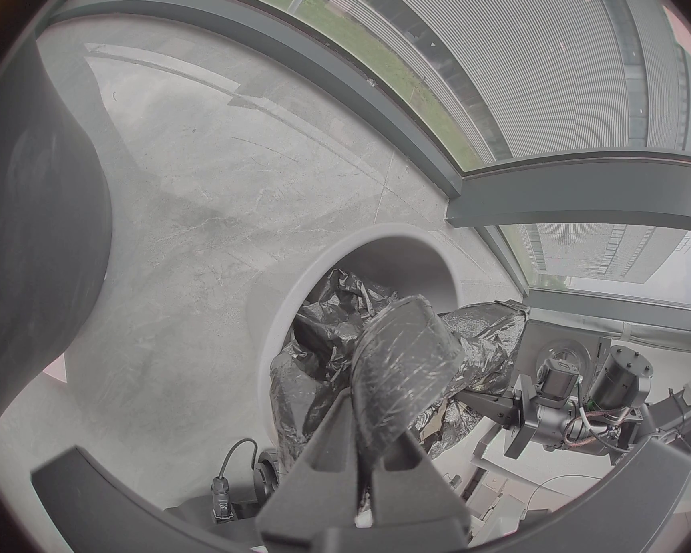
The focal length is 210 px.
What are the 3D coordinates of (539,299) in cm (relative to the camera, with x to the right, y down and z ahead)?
(147.3, 16.9, 119.9)

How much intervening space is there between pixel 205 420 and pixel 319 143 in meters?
0.521

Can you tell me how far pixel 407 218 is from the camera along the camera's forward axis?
1.578 ft

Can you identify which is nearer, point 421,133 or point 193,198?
point 193,198

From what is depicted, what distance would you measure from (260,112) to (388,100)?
27.0 centimetres

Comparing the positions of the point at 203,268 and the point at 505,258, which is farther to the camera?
the point at 505,258

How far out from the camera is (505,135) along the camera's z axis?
1.204 feet

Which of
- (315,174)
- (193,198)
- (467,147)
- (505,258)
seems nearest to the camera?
(193,198)

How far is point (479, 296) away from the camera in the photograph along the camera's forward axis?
0.762 m

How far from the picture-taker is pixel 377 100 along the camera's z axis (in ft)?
1.154

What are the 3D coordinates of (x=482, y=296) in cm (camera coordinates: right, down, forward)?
(58.3, 8.4, 78.1)

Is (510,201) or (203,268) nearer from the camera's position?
(203,268)

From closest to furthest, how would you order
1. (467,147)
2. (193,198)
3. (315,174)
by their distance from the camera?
(193,198) → (315,174) → (467,147)

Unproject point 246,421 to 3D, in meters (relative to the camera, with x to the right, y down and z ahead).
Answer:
(-0.180, 0.254, 0.306)

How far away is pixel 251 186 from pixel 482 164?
60.7 centimetres

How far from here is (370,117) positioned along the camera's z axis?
0.376m

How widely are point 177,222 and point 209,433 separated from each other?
1.128ft

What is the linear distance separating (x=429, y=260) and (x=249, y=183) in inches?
10.98

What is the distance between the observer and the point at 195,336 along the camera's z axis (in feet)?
0.867

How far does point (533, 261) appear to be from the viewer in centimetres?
97.0

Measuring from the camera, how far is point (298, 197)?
33.6 centimetres

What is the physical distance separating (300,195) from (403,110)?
0.327m

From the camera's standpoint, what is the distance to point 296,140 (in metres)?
0.320
